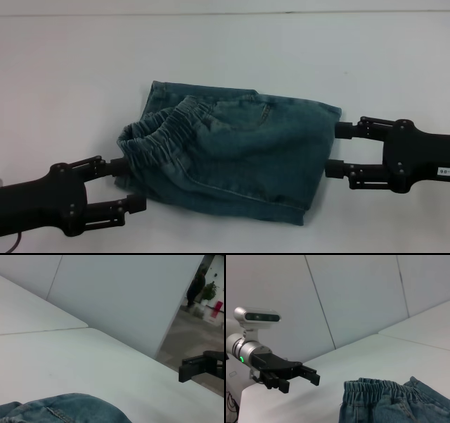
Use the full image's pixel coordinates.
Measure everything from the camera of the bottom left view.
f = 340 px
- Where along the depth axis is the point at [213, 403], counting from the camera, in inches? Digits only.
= 29.3
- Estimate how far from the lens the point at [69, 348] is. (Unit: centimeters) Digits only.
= 70.6
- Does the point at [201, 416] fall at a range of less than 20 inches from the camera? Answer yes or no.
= No.
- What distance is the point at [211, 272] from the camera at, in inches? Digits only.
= 194.3
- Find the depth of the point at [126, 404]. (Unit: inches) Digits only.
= 22.2
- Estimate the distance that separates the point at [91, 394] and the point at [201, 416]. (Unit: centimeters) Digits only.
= 23.2
